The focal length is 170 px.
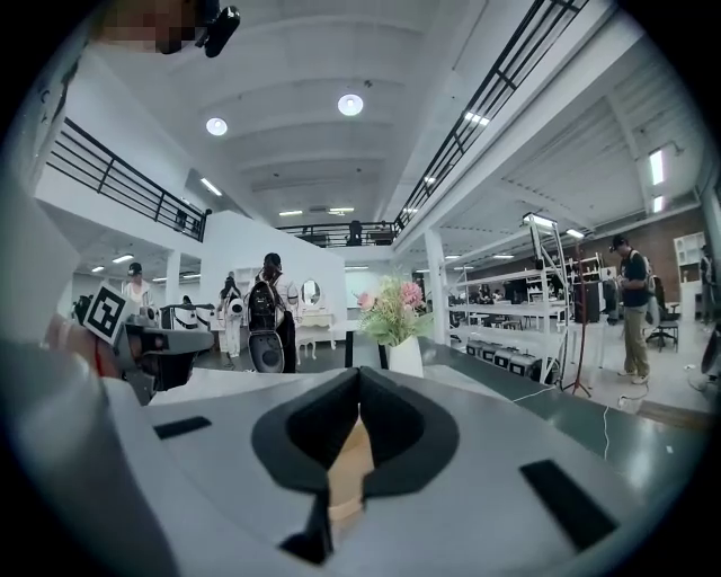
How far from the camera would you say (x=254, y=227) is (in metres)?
3.660

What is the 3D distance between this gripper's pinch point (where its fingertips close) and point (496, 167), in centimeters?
241.3

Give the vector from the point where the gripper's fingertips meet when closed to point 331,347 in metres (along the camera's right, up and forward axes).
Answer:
(-0.566, -1.223, 3.228)

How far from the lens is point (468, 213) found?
2.992 m

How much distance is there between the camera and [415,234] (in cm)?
383.5

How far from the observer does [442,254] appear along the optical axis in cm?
312.1

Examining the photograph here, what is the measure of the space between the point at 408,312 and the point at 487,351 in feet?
8.696

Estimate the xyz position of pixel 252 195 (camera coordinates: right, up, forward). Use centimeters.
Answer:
(-450.4, 378.5, 600.4)

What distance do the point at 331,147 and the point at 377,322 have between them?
20.104ft

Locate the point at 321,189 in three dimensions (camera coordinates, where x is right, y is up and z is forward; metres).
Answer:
(-1.592, 3.979, 6.475)

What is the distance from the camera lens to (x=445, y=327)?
2941 millimetres

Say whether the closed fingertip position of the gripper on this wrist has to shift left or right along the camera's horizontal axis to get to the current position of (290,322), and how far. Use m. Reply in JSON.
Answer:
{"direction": "left", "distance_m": 0.689}

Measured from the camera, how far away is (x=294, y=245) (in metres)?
3.809

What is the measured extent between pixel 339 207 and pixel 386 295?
8.527 m

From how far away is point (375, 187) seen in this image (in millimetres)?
6527

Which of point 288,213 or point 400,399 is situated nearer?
point 400,399

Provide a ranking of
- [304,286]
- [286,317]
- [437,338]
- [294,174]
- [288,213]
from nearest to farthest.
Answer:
[286,317] → [437,338] → [304,286] → [294,174] → [288,213]

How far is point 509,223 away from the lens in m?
3.149

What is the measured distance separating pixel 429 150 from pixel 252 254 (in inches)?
221.55

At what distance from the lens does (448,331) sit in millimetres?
2926

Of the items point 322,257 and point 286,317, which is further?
point 322,257

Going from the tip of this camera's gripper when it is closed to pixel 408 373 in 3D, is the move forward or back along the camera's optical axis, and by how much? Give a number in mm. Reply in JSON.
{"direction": "forward", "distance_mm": 187}

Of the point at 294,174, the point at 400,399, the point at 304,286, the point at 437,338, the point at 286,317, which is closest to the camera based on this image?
the point at 400,399

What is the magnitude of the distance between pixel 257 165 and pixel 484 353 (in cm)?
789.4

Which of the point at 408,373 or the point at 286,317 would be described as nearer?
the point at 408,373

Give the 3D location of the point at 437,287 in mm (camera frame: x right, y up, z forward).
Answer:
(1479, -51, 3068)

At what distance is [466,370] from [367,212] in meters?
8.130
